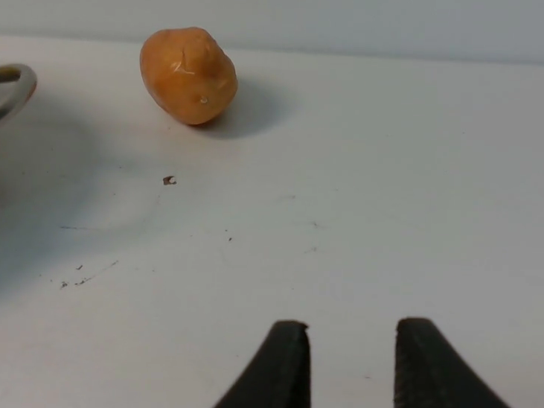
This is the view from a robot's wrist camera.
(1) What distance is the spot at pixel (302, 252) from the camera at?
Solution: 37.4 cm, roughly.
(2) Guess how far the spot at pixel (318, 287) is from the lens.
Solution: The camera is 35.0 cm from the spot at pixel (318, 287).
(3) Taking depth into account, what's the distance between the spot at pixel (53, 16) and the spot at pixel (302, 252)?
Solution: My estimate is 38.3 cm.
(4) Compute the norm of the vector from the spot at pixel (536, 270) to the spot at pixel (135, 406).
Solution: That's roughly 21.2 cm.
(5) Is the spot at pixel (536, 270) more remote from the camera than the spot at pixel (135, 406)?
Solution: yes
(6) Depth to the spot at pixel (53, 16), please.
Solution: About 62.6 cm from the camera.
